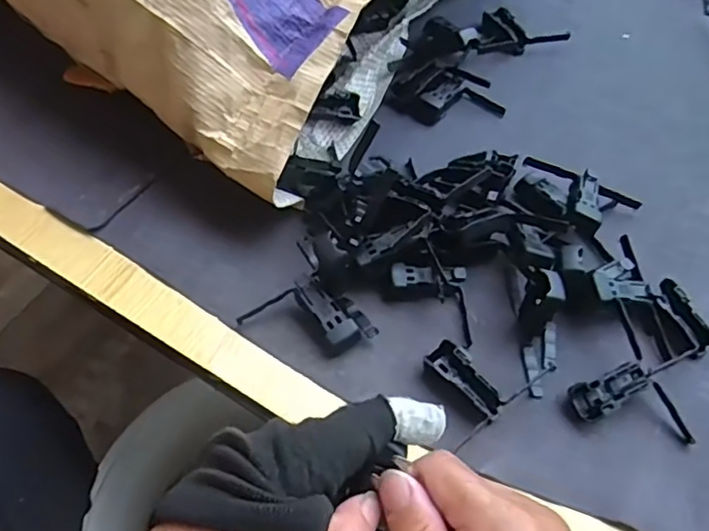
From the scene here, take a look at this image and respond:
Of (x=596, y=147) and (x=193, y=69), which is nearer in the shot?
(x=193, y=69)

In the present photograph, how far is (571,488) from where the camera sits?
31.6 cm

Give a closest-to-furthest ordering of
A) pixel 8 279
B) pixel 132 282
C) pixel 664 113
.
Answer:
pixel 132 282, pixel 664 113, pixel 8 279

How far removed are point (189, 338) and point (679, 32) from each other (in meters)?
0.496

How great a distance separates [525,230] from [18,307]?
30.96 inches

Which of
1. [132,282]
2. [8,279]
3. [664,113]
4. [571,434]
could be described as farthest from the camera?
[8,279]

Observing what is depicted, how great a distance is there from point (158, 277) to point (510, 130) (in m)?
0.276

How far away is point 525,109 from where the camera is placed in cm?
47.7

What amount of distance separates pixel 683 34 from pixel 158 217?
476 millimetres

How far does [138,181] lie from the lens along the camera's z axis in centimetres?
40.8

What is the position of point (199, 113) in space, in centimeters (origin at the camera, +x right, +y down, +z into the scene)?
(-8.9, -8.8, 35.3)

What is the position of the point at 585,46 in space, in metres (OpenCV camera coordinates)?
(0.197, -0.187, 0.532)

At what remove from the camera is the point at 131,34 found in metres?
0.357

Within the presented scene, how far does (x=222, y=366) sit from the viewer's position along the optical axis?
1.131 feet

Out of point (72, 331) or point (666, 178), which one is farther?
point (72, 331)

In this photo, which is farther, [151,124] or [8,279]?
[8,279]

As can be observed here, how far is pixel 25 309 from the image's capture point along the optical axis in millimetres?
897

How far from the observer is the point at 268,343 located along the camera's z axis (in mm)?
353

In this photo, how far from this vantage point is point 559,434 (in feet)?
1.097

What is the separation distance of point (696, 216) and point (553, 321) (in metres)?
0.144

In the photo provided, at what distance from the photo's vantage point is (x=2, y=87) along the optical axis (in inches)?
18.26

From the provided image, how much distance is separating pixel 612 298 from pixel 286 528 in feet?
0.759

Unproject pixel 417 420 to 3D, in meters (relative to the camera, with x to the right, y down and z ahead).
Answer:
(0.026, 0.063, 0.253)
